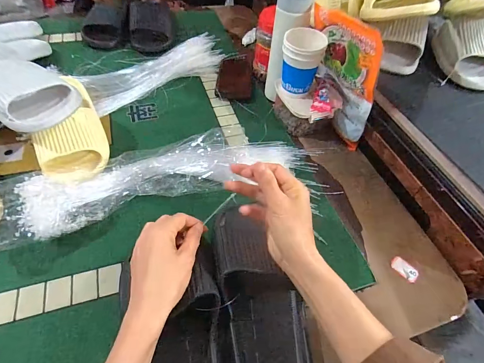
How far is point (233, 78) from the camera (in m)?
0.68
